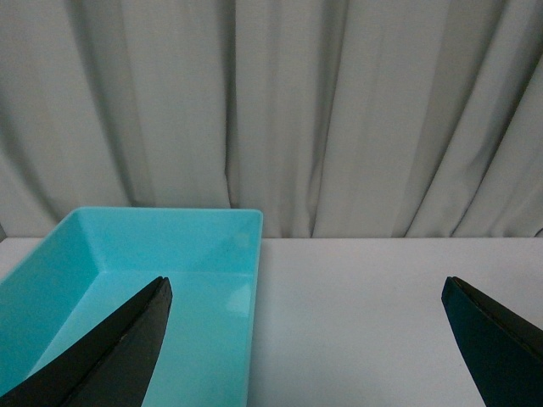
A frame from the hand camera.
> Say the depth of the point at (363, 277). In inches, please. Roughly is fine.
Approximately 18 inches.
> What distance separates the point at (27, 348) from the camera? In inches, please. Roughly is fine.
Approximately 14 inches.
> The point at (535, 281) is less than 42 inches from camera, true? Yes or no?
Yes.
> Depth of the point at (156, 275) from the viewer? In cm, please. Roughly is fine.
Approximately 47 centimeters.
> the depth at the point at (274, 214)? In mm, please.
Approximately 515 millimeters.
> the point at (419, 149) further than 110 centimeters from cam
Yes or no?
No.
